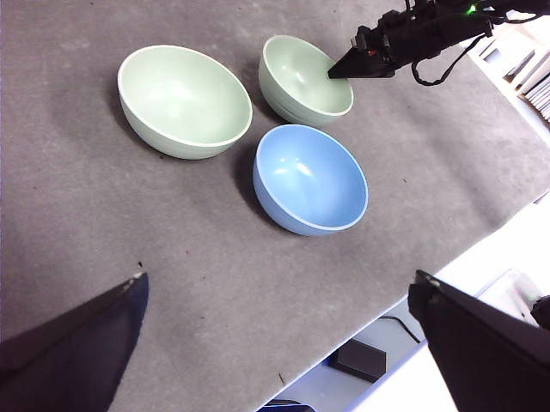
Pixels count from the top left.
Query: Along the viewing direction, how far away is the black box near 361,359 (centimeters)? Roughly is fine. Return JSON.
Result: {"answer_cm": 125}
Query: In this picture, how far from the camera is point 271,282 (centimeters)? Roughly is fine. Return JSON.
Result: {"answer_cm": 39}
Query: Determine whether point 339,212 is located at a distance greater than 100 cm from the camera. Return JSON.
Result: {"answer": false}
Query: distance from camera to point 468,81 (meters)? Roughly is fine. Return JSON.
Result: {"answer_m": 0.88}
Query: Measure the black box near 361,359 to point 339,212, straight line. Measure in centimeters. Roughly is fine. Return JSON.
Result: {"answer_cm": 96}
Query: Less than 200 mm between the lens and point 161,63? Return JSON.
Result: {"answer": false}
